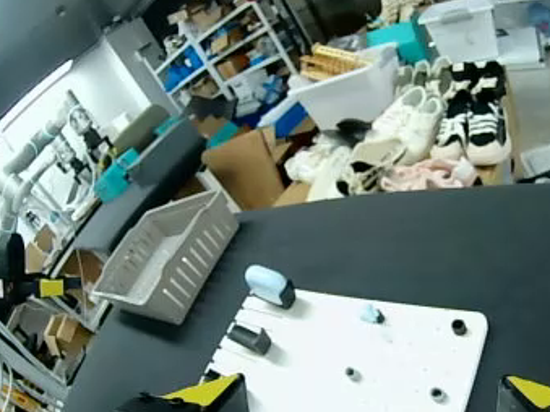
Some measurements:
What is the distance between the camera and the spot at (167,52)? (in centimetres)
Answer:
About 473.7cm.
What's the range from the camera to the spot at (179,231)? (in centimetres)
Answer:
About 79.3cm.
whats closer to the camera the spot at (216,137) or the spot at (255,261)
Answer:
The spot at (255,261).
